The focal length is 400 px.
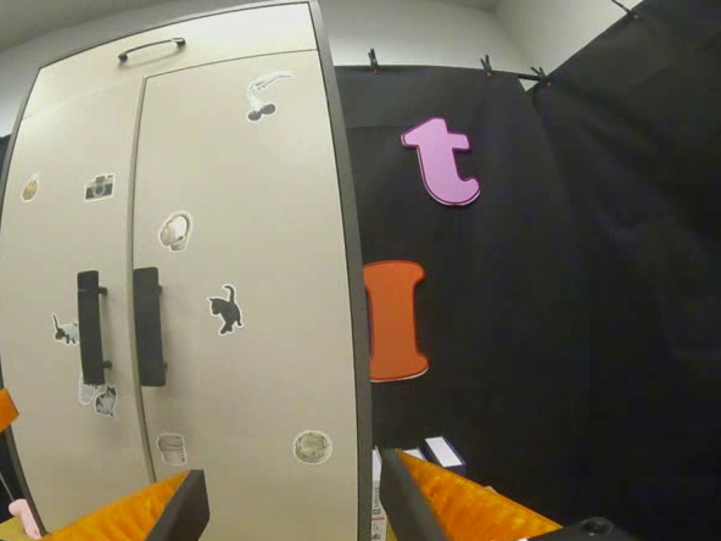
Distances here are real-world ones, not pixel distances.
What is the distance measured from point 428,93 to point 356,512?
3.775 ft

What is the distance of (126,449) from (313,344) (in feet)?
0.960

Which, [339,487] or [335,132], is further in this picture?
[335,132]

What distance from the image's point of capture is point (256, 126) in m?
0.447

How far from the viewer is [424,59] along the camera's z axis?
154.0 cm

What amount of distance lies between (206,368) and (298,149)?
31.2 cm

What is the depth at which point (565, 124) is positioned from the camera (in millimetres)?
995

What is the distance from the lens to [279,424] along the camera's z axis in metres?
0.395

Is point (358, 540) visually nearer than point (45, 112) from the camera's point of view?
Yes

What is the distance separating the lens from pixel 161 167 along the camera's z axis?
0.431 meters

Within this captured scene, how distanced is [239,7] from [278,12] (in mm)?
77

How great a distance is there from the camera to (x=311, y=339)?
1.348 feet

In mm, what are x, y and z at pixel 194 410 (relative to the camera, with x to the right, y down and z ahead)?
(-187, 183, 391)

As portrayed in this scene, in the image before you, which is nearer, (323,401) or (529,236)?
(323,401)

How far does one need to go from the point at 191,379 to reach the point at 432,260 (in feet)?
2.255

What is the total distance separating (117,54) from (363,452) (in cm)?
77.7

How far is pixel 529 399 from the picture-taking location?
0.918 meters

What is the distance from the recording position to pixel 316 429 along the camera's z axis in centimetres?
39.7

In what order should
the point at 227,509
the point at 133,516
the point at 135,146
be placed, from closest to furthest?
the point at 133,516 < the point at 227,509 < the point at 135,146

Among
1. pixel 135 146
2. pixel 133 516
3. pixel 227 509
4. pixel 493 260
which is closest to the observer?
pixel 133 516

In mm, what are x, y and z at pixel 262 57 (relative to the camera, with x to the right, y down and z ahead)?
(-120, -349, 470)

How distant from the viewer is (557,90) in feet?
3.331

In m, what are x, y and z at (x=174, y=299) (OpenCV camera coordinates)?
(-0.211, 0.036, 0.408)
